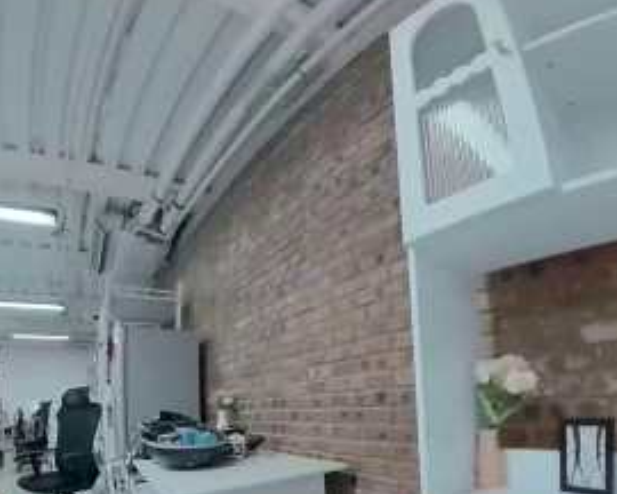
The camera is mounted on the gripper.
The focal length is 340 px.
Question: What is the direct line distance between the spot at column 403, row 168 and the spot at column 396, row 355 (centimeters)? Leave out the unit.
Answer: 60.5

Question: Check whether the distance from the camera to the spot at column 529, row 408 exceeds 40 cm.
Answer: yes

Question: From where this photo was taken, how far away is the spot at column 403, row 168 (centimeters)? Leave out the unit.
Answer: 75.6

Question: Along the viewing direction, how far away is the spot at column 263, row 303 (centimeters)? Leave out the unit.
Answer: 192.0

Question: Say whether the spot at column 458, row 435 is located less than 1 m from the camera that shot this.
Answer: yes

